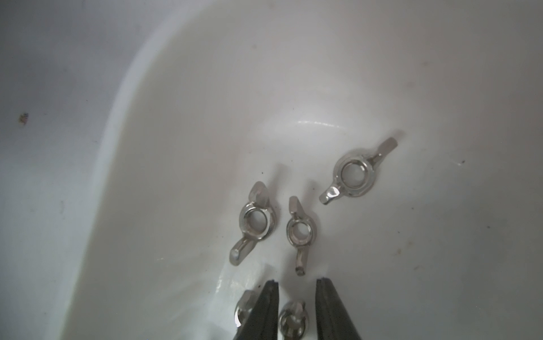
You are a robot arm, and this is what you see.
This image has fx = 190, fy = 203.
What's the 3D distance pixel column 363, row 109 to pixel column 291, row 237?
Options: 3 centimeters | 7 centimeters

7 centimeters

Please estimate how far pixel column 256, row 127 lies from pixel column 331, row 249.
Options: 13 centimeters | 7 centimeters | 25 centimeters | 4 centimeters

7 centimeters

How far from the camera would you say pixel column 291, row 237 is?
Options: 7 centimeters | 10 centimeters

10 centimeters

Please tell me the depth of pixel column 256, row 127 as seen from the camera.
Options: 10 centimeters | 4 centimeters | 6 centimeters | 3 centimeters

10 centimeters

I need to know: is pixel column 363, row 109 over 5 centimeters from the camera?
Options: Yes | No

Yes

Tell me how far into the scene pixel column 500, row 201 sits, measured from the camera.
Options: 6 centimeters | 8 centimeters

8 centimeters

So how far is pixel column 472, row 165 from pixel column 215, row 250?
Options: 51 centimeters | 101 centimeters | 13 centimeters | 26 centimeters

13 centimeters

